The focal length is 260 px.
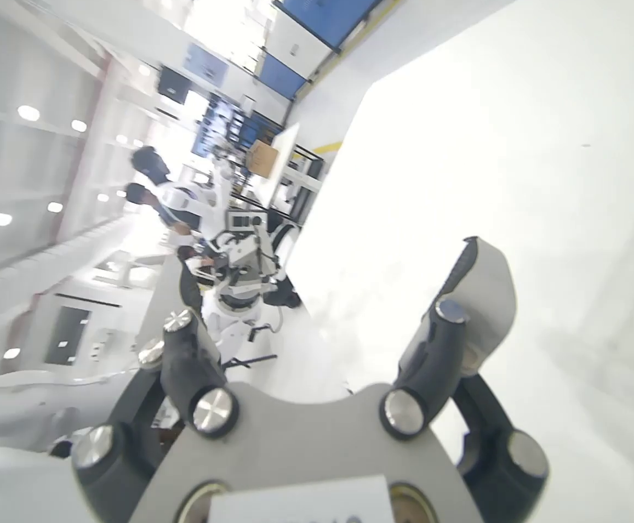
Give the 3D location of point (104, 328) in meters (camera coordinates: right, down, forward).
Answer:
(-3.931, 1.207, 4.671)

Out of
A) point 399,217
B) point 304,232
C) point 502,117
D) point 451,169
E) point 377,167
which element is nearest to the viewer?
point 502,117

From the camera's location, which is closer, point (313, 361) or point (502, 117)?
point (502, 117)

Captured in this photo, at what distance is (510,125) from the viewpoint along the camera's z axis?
10.59 inches

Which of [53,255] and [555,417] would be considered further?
[53,255]

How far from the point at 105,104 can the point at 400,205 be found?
664.6 centimetres

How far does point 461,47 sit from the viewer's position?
0.365m

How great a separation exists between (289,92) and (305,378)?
4.858m

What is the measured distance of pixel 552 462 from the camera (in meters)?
0.181

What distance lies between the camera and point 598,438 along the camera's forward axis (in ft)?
0.541

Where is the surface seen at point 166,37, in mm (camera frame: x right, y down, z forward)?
(-2480, -3723, 3745)

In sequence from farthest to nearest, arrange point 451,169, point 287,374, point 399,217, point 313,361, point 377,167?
point 287,374, point 313,361, point 377,167, point 399,217, point 451,169

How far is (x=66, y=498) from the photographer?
29.9cm

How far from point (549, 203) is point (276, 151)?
1788 mm

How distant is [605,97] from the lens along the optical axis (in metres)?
0.201

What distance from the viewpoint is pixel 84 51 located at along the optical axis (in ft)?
13.390

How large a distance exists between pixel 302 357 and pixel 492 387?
186.1cm

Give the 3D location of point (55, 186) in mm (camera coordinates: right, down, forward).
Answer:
(-4766, -1399, 4361)

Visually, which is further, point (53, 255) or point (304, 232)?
point (53, 255)

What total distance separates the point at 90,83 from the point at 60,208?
2440 millimetres

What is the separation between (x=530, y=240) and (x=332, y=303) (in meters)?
0.326

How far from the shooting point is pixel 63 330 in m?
4.476

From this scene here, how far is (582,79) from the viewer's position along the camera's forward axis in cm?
21.8
